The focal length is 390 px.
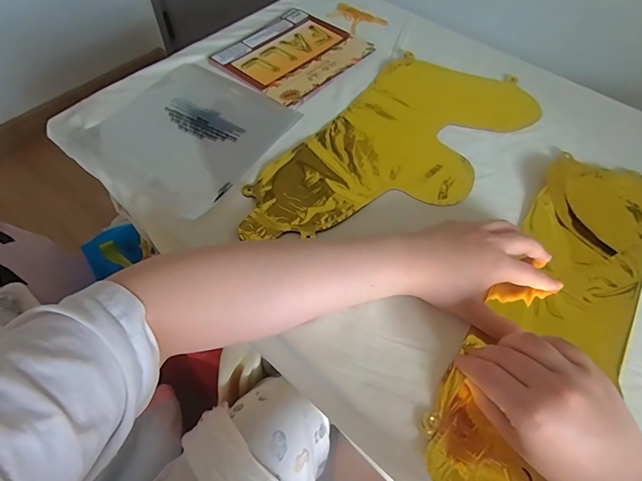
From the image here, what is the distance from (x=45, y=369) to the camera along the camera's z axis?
0.775 ft

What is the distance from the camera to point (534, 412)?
255 millimetres

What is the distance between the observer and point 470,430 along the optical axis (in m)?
0.313

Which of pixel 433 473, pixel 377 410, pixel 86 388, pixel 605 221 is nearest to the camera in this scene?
pixel 86 388

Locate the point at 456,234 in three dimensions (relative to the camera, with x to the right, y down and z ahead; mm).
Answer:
(126, -6, 360)

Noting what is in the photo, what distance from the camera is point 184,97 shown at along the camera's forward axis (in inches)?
20.70

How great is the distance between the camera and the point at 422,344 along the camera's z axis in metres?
0.346

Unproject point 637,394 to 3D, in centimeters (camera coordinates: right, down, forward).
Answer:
(26.9, 13.2, 33.0)

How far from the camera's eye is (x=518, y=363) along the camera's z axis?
0.288 meters

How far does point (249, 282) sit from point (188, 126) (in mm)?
281

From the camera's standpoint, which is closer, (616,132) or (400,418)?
(400,418)

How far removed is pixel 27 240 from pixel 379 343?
1.045m

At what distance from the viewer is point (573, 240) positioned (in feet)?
1.342

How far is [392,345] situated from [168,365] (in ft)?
1.584

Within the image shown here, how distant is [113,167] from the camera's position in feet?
1.473

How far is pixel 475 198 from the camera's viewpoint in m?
0.445

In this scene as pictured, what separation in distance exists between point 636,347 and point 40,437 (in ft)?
1.515

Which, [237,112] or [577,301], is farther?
[237,112]

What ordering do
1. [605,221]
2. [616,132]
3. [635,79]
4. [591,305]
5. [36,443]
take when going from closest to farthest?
[36,443]
[591,305]
[605,221]
[616,132]
[635,79]

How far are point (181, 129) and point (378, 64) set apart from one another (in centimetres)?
30.8

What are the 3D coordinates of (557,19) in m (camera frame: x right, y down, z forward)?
(0.456, -0.426, 0.746)

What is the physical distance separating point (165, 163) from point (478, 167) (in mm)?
375

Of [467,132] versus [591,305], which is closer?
[591,305]
